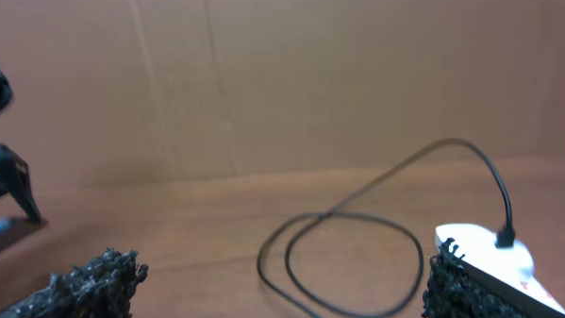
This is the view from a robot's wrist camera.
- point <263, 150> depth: 65 cm
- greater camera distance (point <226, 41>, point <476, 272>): Point <226, 41>
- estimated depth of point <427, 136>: 61 cm
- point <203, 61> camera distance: 59 cm
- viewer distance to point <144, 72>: 61 cm
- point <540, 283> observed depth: 32 cm
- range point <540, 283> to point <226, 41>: 58 cm
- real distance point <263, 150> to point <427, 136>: 33 cm
